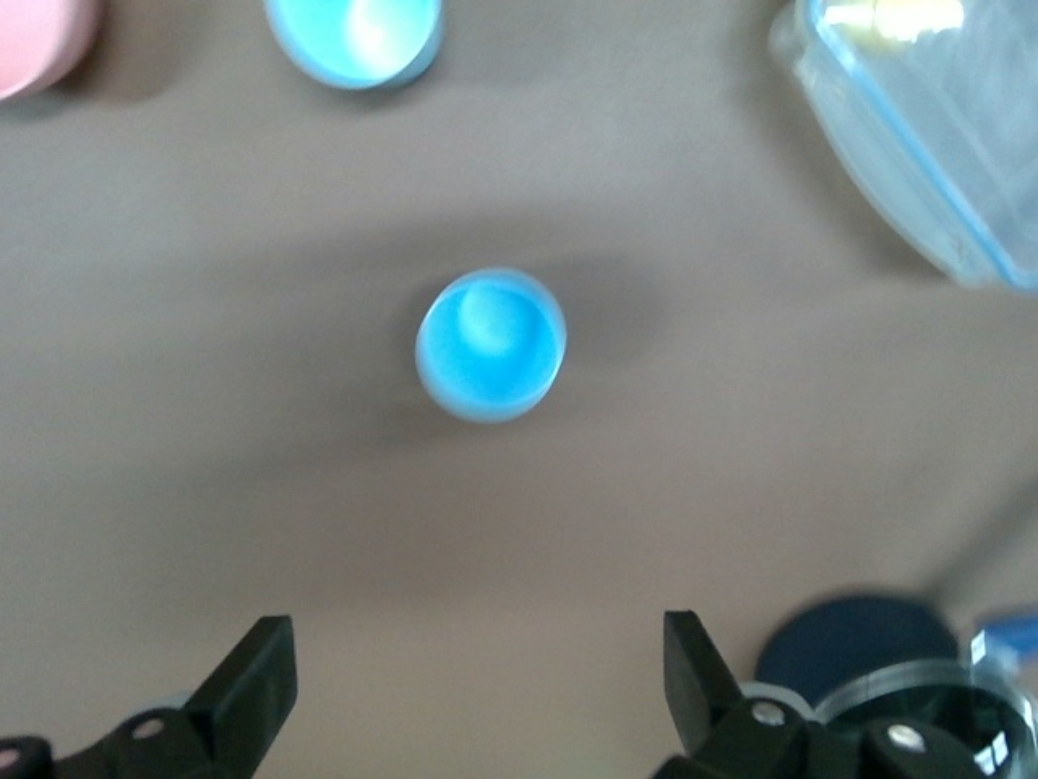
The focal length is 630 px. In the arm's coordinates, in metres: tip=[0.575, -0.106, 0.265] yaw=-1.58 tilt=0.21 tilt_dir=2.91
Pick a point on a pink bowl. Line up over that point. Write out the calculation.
Pink bowl: at (44, 33)
Going straight down, the gripper lands at: (517, 381)
Error right in the picture ≈ -0.270 m
Error up in the picture ≈ 0.192 m
Picture right, in the arm's axes = (cos(yaw), sin(yaw)) = (cos(-1.58), sin(-1.58)) = (-0.009, -1.000)
Picture up, in the arm's axes = (-sin(yaw), cos(yaw)) = (1.000, -0.009)
Move = error right × picture right + error up × picture up = -0.270 × (-0.009, -1.000) + 0.192 × (1.000, -0.009) = (0.194, 0.268) m
New position = tip + move = (0.575, -0.106) + (0.194, 0.268) = (0.769, 0.162) m
Length of the move = √(0.194² + 0.268²) = 0.331 m
Lined up before the move (within 0.02 m)? 0.331 ≥ 0.02, so no
